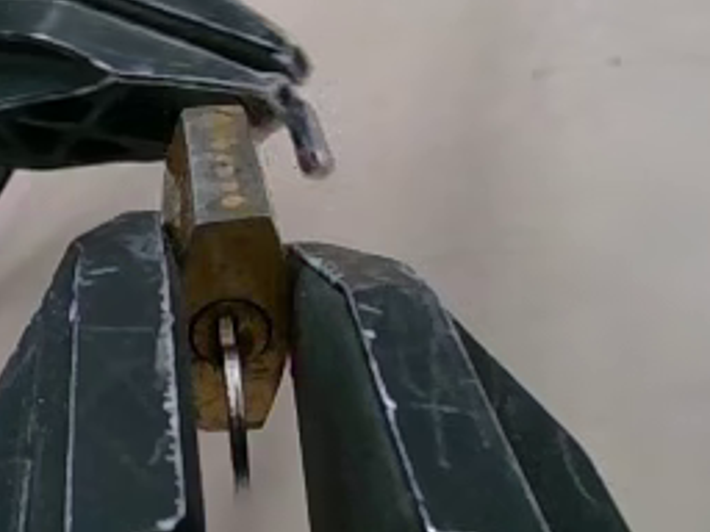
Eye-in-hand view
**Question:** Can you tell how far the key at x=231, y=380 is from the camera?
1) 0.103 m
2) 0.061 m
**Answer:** 1) 0.103 m

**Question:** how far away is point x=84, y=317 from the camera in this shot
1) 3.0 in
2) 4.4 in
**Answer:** 1) 3.0 in

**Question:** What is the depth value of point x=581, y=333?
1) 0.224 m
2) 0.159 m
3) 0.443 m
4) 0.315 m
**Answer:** 1) 0.224 m

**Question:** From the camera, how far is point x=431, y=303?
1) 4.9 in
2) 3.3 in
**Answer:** 2) 3.3 in

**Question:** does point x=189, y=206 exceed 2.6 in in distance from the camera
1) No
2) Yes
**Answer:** 2) Yes

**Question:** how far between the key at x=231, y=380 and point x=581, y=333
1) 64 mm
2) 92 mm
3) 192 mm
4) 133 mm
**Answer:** 4) 133 mm

